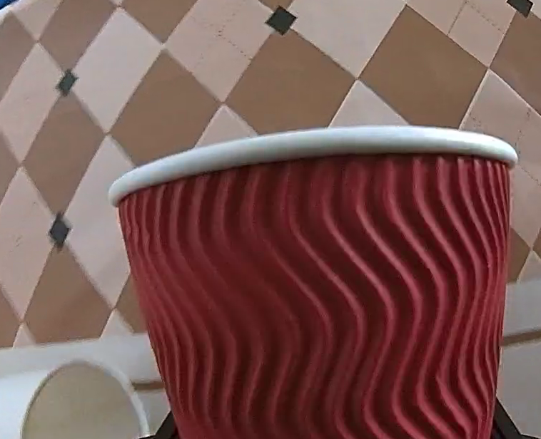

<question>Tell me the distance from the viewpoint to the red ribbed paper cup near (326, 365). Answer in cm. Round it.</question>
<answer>Roughly 6 cm</answer>
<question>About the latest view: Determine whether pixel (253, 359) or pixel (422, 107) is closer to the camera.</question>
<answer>Pixel (253, 359)</answer>
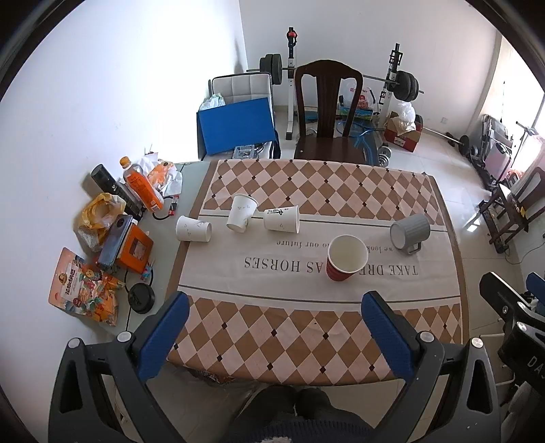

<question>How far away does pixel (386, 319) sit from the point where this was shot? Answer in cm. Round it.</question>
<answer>Roughly 8 cm</answer>
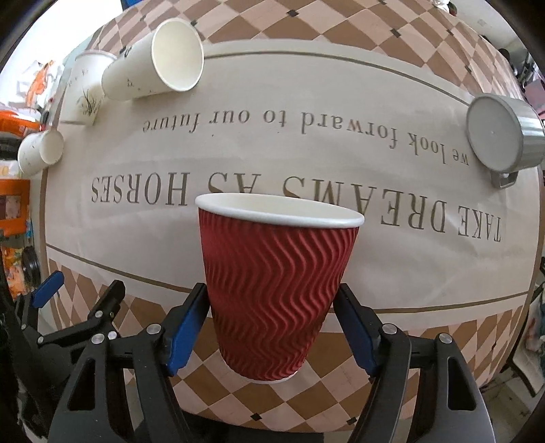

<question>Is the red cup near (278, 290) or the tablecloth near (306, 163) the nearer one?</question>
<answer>The red cup</answer>
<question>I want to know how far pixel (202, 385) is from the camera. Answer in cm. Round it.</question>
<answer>Roughly 19 cm</answer>
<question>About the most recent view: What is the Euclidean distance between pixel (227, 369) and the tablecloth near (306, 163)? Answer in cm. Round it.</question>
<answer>Roughly 21 cm</answer>
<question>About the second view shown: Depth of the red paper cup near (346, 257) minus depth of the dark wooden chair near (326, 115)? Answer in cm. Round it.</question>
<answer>Roughly -70 cm</answer>
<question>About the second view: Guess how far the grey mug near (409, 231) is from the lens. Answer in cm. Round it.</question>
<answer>Roughly 48 cm</answer>
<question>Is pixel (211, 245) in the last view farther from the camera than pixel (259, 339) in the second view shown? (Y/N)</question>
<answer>N</answer>
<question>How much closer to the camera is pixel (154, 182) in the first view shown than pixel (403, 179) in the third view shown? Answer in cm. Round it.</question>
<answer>8 cm</answer>
